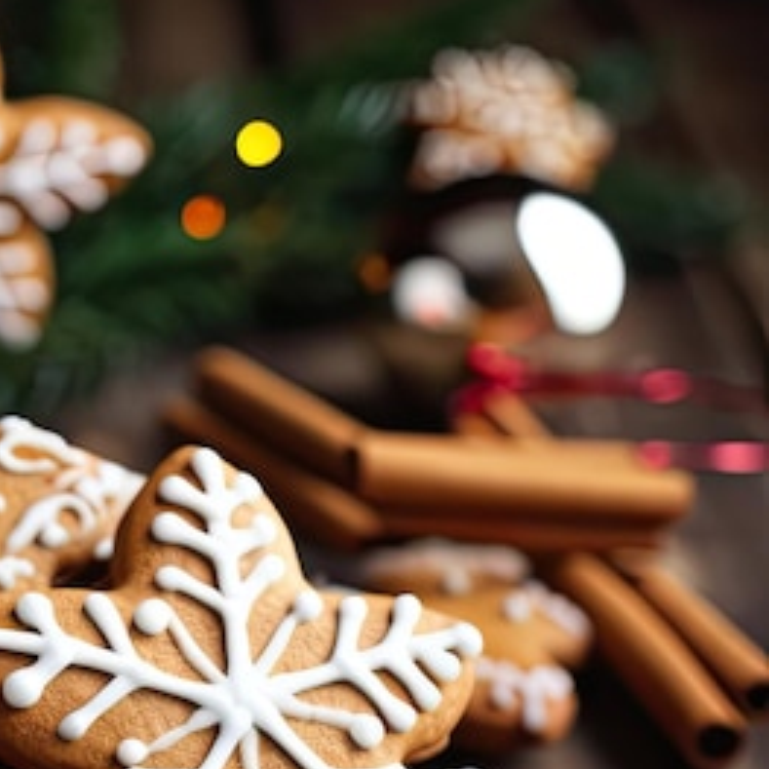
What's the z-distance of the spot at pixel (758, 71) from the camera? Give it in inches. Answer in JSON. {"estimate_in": 37.2}
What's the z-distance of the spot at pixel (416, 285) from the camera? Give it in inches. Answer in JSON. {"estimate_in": 31.2}
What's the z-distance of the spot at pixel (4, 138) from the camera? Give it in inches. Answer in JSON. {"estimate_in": 29.5}
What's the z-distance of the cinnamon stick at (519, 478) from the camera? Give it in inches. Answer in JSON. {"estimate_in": 28.4}
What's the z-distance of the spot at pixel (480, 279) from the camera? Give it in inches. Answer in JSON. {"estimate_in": 30.5}
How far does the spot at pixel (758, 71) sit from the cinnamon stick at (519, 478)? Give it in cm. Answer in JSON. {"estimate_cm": 26.7}
